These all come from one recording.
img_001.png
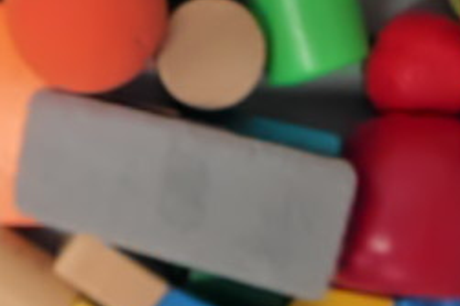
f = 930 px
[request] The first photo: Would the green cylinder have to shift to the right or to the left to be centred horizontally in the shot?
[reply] left
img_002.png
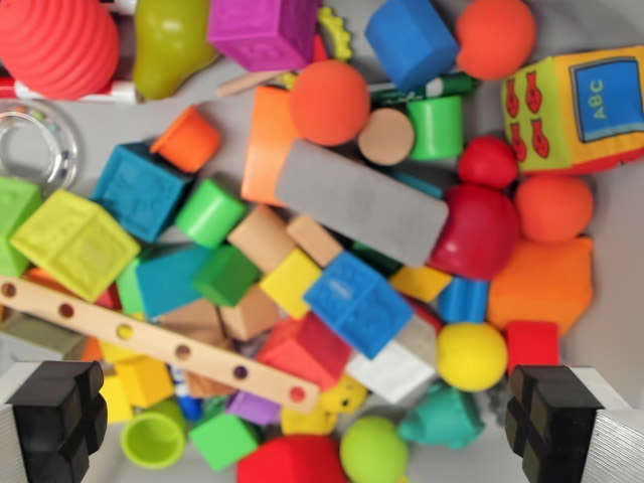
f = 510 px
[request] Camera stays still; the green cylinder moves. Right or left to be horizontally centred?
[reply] left
